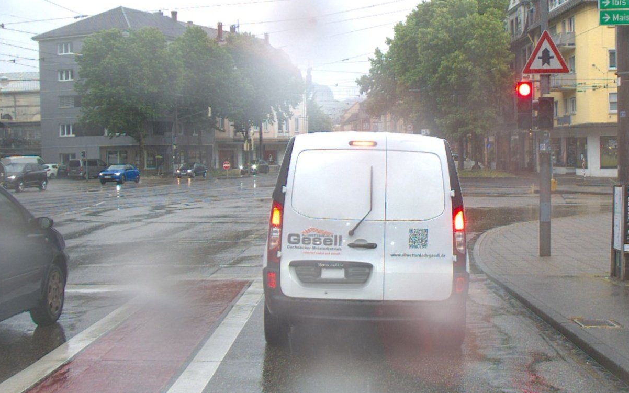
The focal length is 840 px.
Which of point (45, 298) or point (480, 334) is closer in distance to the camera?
point (480, 334)

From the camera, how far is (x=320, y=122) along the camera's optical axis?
6.92m

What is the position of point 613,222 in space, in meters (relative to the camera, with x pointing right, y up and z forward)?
(4.13, -0.35, 11.48)

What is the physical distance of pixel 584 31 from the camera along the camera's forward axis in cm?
1151

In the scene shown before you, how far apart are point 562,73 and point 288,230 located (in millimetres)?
9133

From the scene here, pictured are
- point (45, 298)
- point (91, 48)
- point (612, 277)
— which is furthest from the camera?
point (91, 48)

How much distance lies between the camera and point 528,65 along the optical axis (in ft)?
47.6

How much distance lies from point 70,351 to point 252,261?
1.67 meters

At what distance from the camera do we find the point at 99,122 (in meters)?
79.3

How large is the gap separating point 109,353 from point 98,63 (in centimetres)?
7615

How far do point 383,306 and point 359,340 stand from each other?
1.05 feet

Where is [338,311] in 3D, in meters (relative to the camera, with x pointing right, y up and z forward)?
(0.20, -0.89, 6.86)

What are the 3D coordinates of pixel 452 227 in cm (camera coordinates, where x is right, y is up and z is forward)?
(112, -24, 683)

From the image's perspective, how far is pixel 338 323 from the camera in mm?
6819

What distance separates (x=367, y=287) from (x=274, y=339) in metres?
0.84

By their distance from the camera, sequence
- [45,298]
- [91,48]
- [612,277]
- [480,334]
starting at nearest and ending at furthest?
1. [480,334]
2. [45,298]
3. [612,277]
4. [91,48]

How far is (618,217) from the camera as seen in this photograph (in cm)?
1187

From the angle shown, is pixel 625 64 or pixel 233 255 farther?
pixel 625 64

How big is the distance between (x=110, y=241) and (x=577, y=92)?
32.4 ft

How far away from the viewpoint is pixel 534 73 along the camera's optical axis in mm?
14517

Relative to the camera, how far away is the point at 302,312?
22.5 feet

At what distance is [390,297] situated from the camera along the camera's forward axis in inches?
267

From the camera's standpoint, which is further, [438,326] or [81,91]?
[81,91]
